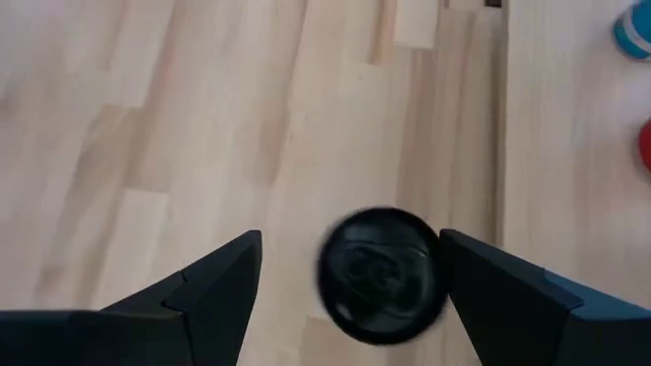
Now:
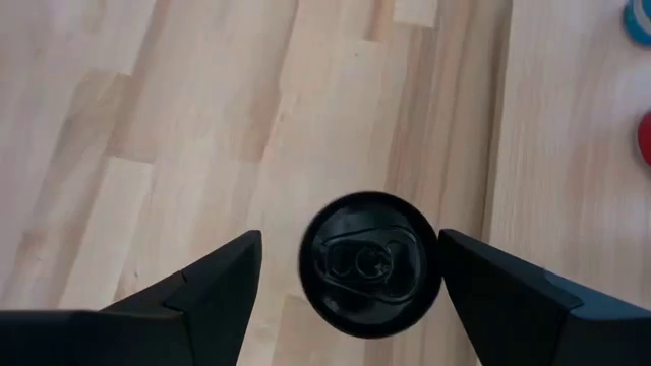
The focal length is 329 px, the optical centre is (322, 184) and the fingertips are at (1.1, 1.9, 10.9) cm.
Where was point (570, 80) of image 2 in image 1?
[568, 94]
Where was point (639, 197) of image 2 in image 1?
[642, 205]
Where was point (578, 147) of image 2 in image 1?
[581, 157]
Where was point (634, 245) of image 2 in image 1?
[644, 252]
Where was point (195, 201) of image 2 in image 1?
[211, 227]
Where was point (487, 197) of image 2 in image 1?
[497, 210]
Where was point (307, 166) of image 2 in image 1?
[319, 185]
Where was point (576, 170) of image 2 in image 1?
[580, 180]
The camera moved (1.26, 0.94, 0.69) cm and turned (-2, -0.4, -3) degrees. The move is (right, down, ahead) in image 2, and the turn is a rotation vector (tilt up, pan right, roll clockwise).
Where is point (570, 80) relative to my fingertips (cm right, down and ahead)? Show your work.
In image 1: (568, 94)
Lens distortion: small
With the camera's turn undone = (568, 94) rotated by (2, 0.4, 3) degrees = (579, 94)
Shift in y = 94 - 80 = 14 px
Pixels from centre = 94 - 184 = -90 px
Depth = (focal length * move down - pixels from centre * move ahead) / shift = (329 * 0.94 - (-90) * 0.69) / 14 = (309.26 - (-62.1)) / 14 = 371.36 / 14 = 26.5 cm
Right of the camera ≈ 20.2 cm
Down from the camera ≈ -8.5 cm
From the fingertips = (right, down, depth) - fingertips = (20.2, -8.5, 26.5) - (1.1, 1.9, 10.9) = (19.1, -10.4, 15.6) cm
Between the fingers? no
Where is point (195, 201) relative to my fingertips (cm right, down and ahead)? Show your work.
In image 1: (211, 227)
Lens distortion: small
With the camera's turn undone = (211, 227) rotated by (2, 0.4, 3) degrees = (212, 210)
Shift in x = 212 - 195 = 17 px
Pixels from centre = 212 - 322 = -110 px
Depth = (focal length * move right - pixels from centre * move ahead) / shift = (329 * 1.26 - (-110) * 0.69) / 17 = (414.54 - (-75.9)) / 17 = 490.44 / 17 = 28.8 cm
Right of the camera = (x - centre x) * depth / focal length = (195 - 322) * 28.8 / 329 = -11.1 cm
Down from the camera = (y - centre y) * depth / focal length = (201 - 184) * 28.8 / 329 = 1.5 cm
From the fingertips = (right, down, depth) - fingertips = (-11.1, 1.5, 28.8) - (1.1, 1.9, 10.9) = (-12.2, -0.4, 17.9) cm
Between the fingers? no
